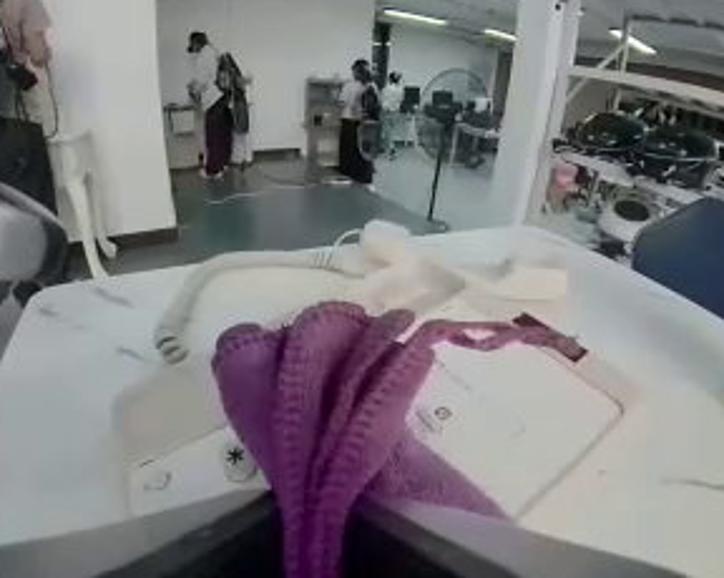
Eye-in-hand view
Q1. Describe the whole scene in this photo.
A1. A gripper is at a white table with faint grey marks, where a bunched purple cloth lies over white items, including a device with a thick hose. Behind the table is a large room with white walls and a dark floor, where several people stand near shelves and desks. A tall standing fan and shelves holding shiny dark objects are also in view.

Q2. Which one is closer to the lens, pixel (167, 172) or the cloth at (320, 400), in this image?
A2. The cloth at (320, 400)

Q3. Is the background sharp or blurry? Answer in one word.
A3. Blurry

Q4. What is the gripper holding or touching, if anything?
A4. A purple cloth

